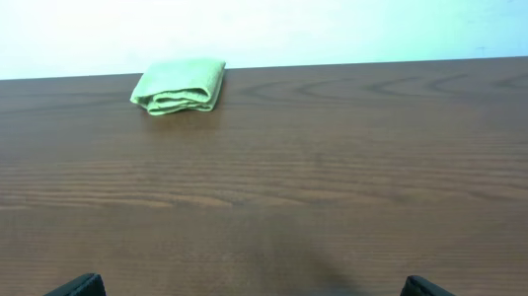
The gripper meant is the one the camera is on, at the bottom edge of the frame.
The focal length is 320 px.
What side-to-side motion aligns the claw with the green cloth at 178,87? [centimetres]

10.0 cm to the left.

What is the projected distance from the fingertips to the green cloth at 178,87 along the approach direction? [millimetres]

391 mm ahead.

